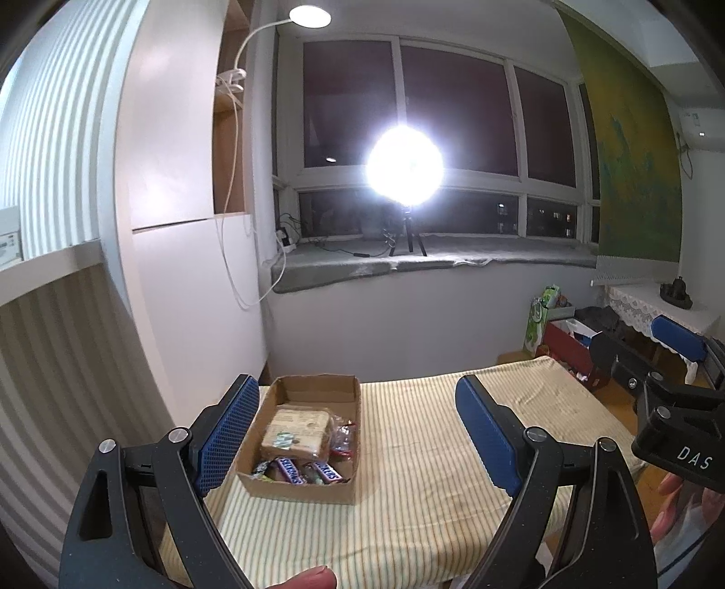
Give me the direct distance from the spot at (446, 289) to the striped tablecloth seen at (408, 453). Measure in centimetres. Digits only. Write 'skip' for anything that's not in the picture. 68.9
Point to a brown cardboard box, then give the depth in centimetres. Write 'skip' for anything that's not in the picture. (349, 492), 28.9 centimeters
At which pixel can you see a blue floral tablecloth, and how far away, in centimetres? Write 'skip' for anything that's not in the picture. skip
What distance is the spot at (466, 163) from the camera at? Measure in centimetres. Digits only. 151.2
